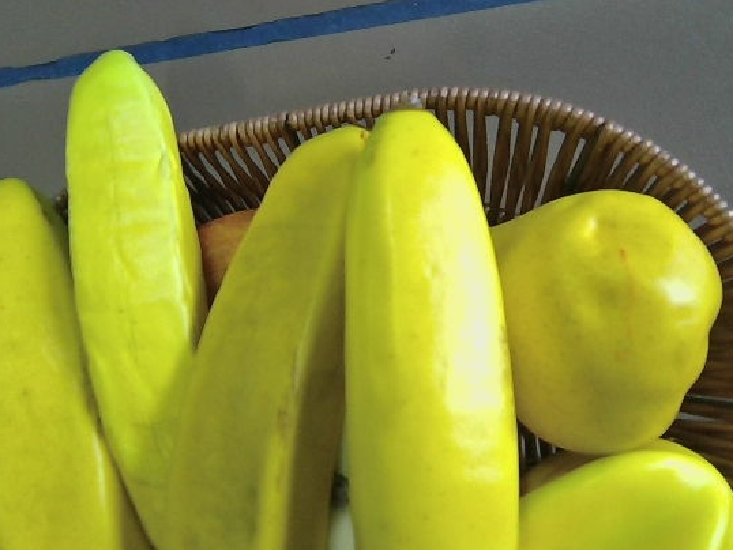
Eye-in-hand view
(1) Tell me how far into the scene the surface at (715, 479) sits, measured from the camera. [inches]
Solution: approx. 6.7 inches
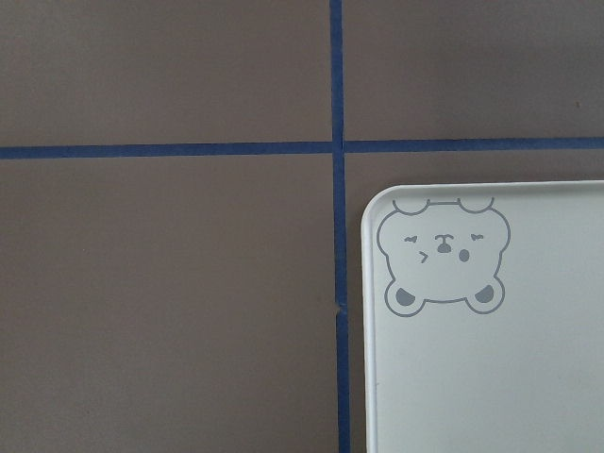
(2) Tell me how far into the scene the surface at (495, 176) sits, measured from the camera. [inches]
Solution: approx. 14.6 inches
